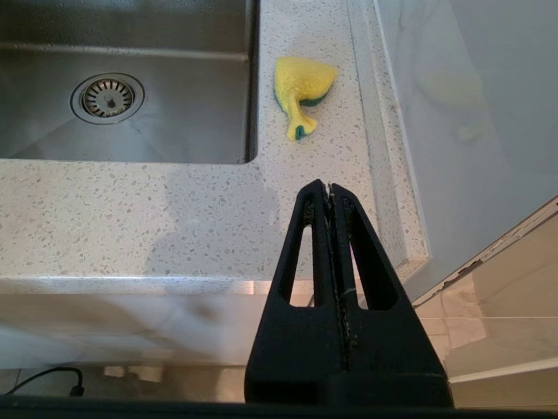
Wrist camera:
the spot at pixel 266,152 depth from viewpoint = 0.325 m
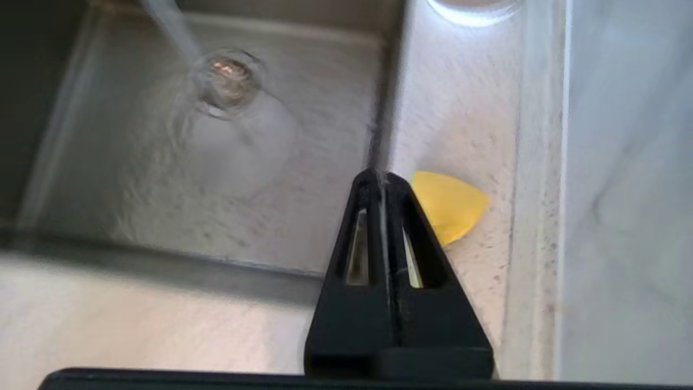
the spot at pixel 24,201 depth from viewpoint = 0.474 m
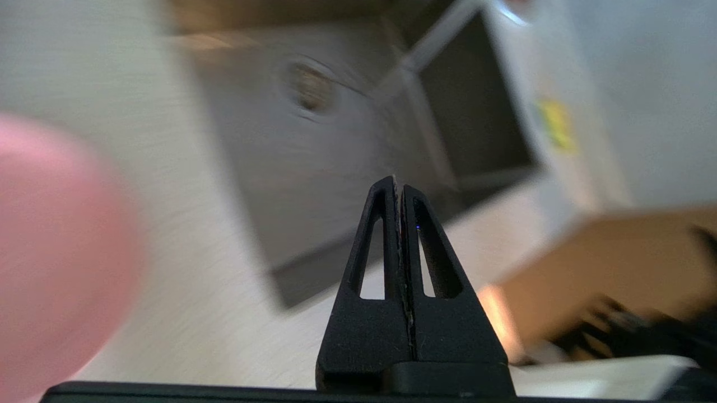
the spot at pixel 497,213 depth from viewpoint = 0.536 m
